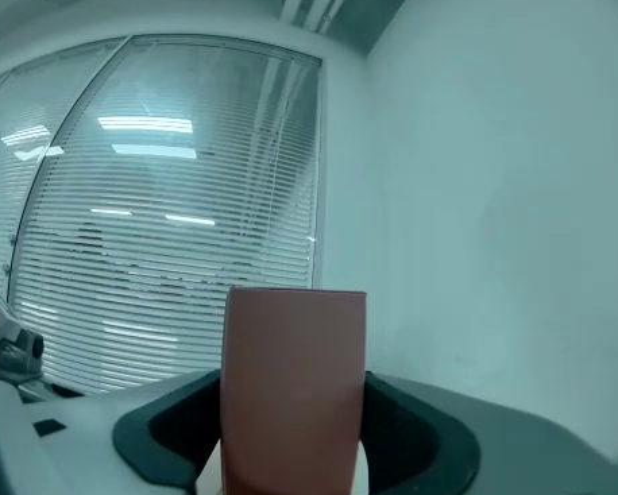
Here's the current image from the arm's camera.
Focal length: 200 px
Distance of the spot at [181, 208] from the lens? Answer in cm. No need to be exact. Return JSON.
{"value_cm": 57}

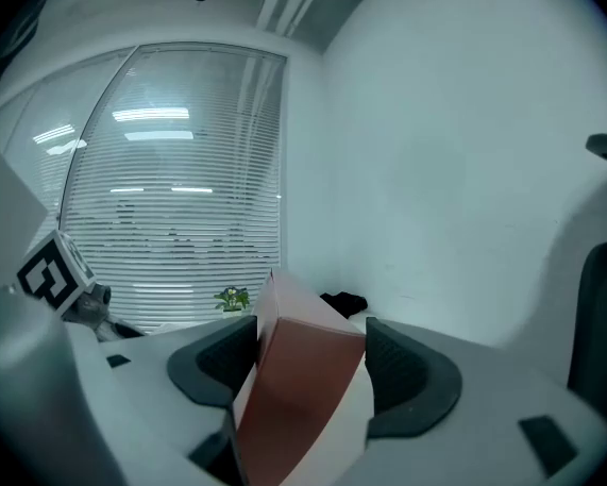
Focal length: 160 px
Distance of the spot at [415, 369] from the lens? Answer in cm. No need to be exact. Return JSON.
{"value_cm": 4}

